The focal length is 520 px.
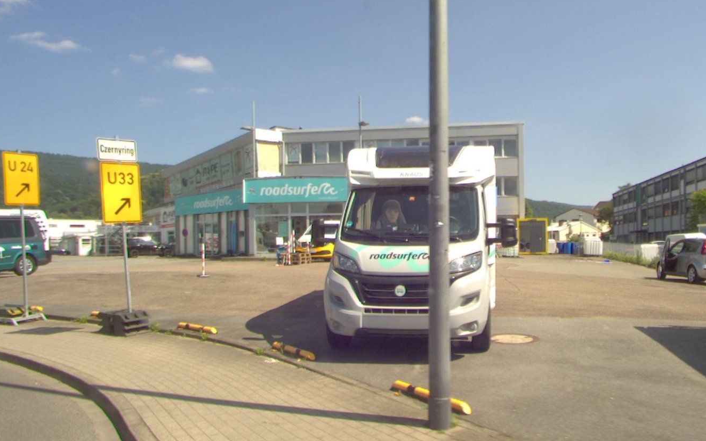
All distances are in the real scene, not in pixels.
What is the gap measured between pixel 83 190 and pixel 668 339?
8.71 metres

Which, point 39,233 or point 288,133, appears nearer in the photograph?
point 39,233

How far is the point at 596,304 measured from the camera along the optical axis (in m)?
10.3

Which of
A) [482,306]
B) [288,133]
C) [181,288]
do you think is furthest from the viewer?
[288,133]

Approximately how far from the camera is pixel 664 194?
6923 cm

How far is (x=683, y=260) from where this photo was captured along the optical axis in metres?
16.8

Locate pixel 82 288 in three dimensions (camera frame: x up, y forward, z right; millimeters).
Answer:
(-1642, 13729, -6610)

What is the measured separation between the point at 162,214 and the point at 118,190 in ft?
261

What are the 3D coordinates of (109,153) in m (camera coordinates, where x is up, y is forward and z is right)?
(0.98, 8.56, -3.69)

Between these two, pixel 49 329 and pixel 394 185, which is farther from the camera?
pixel 49 329

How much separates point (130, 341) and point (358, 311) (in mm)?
4076

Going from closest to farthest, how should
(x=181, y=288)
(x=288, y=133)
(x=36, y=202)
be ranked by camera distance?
(x=36, y=202), (x=181, y=288), (x=288, y=133)

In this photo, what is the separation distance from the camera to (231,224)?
3568 centimetres

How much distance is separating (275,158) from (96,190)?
4144cm

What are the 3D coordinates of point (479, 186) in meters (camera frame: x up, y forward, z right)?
(0.45, 6.96, 1.71)

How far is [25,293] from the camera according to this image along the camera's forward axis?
13.3 m

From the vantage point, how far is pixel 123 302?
11.7 m

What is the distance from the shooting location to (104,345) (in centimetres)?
790

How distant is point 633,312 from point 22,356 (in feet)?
32.1

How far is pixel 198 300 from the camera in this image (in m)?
11.8

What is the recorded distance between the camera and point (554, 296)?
11567 mm

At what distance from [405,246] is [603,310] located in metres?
5.36

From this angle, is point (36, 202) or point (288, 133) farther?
point (288, 133)
